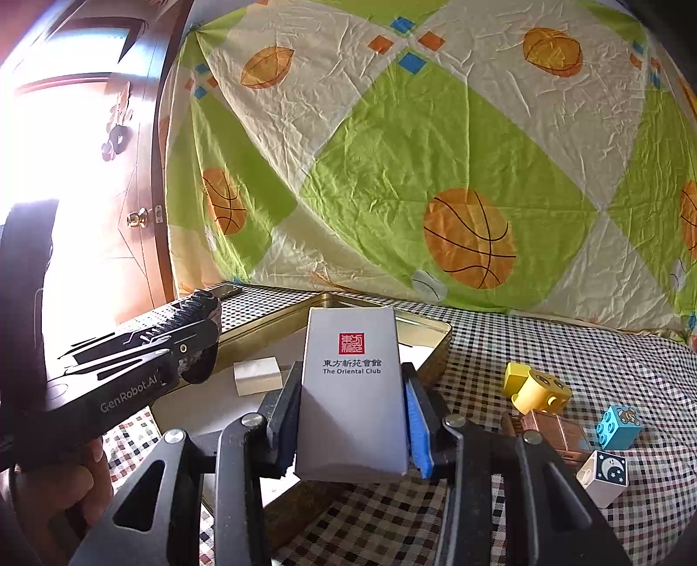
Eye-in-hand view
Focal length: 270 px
[INFO] point <206, 406> distance to camera (mm): 217
[INFO] closer: point <549, 195> or point <250, 85>: point <549, 195>
[INFO] point <205, 97> z-depth (mm): 450
[INFO] point <407, 481> depth value (mm): 158
[INFO] point <133, 262> distance from viewpoint (mm): 714
[INFO] depth of point <363, 110> (mm): 361
